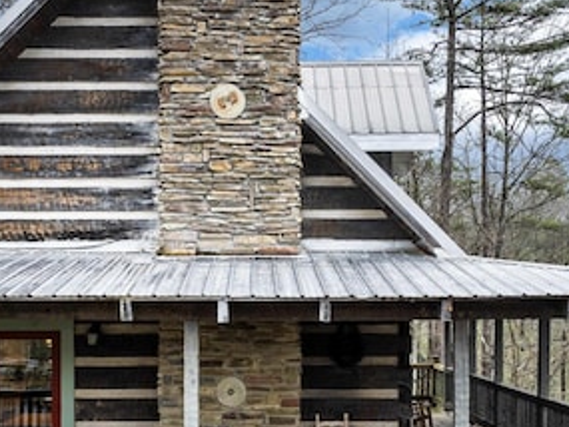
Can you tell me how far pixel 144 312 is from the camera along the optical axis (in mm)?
8181

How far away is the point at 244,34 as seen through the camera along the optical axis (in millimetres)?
10362

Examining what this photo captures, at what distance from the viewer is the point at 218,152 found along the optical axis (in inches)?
399

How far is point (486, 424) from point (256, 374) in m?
5.66

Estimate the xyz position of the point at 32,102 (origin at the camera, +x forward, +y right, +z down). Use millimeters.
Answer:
(10231, -3120, -1372)

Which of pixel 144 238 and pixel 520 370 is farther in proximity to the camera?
pixel 520 370

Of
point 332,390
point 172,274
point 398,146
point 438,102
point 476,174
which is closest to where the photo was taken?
point 172,274

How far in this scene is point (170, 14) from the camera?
10.2 meters

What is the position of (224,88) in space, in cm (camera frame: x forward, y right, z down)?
(1022, -74, -149)

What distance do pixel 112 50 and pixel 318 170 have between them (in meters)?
2.98

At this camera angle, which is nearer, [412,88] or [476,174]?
[412,88]

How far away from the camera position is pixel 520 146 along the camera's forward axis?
87.2ft

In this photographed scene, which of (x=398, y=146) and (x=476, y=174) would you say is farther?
(x=476, y=174)

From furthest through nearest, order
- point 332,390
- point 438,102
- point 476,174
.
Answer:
point 476,174, point 438,102, point 332,390

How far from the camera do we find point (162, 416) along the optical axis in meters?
9.69

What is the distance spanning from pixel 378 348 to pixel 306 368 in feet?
3.09

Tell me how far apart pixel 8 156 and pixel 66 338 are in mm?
2351

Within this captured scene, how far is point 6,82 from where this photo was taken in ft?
33.5

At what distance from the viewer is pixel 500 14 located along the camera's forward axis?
24229 millimetres

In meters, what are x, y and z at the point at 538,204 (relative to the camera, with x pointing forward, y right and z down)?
(27.49, 7.97, -0.22)

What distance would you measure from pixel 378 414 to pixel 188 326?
3.51 meters

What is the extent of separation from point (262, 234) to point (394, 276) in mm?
1867

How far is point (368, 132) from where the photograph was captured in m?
13.4
